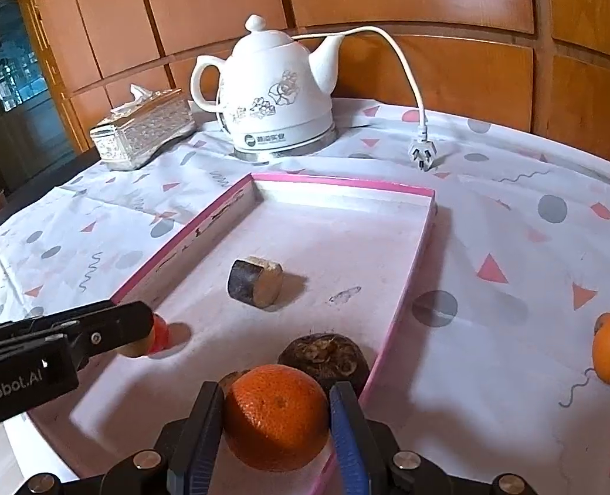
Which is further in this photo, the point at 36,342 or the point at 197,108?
the point at 197,108

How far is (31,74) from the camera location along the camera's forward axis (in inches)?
117.92

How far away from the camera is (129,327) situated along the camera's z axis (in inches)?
5.88

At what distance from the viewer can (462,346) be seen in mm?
198

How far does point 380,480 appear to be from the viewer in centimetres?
6.7

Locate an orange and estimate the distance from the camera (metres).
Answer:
(276, 416), 0.102 metres

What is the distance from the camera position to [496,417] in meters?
0.159

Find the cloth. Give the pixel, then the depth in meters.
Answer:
[548, 249], 0.261 meters

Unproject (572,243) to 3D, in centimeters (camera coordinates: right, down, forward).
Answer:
(24.4, -1.3, 26.3)

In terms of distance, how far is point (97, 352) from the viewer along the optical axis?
12.8cm

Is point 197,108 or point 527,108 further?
point 197,108

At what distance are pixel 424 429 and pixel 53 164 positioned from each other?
4.508 metres

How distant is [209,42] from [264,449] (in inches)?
29.33

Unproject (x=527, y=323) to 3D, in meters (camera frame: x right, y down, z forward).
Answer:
(0.151, 0.045, 0.206)

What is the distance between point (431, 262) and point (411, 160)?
0.607 ft

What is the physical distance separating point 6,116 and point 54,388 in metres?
4.460

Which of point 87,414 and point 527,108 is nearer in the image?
point 87,414

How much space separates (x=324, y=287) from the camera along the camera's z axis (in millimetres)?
253

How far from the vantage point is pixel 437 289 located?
0.236 m
